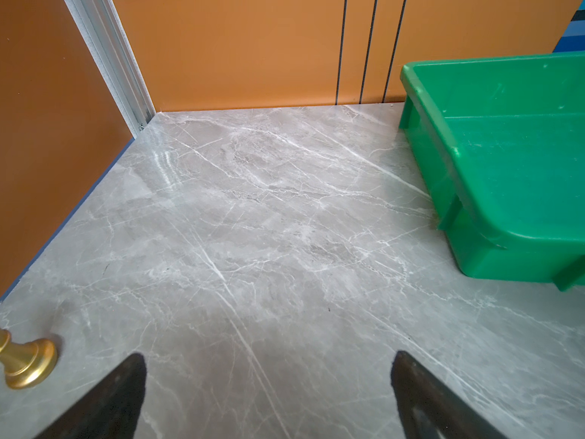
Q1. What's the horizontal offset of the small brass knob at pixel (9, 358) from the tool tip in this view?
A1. Looks like 6.2in left.

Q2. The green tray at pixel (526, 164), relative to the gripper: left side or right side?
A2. right

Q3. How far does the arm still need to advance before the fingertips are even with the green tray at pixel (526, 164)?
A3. Approx. 7.4in.

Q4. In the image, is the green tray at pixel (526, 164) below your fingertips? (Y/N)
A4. N.

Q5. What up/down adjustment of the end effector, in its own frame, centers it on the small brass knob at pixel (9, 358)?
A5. Move 2.0in down.

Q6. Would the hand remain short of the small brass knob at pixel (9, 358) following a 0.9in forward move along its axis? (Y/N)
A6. Y

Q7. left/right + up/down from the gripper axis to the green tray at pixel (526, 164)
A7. Go 10.1in right and 0.9in up.

